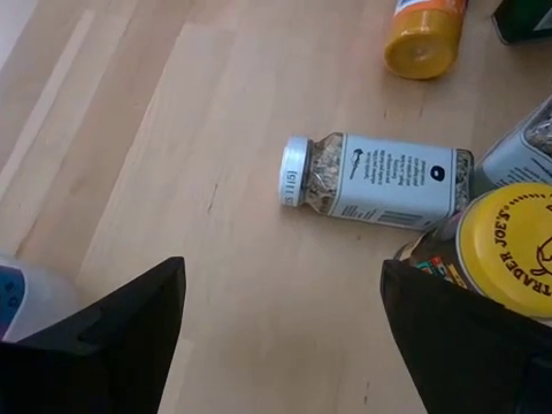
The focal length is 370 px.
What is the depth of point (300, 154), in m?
0.220
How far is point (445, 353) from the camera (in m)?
0.077
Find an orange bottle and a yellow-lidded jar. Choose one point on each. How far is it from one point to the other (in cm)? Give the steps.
Orange bottle: at (422, 46), depth ≈ 24.7 cm
Yellow-lidded jar: at (519, 247), depth ≈ 13.0 cm
Difference in the image plane ≈ 12.5 cm
Depth difference = 24.7 - 13.0 = 11.7 cm
Total distance = √(difference in the image plane² + depth difference²) = √(12.5² + 11.7²) = 17.1 cm
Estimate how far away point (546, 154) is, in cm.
17.1
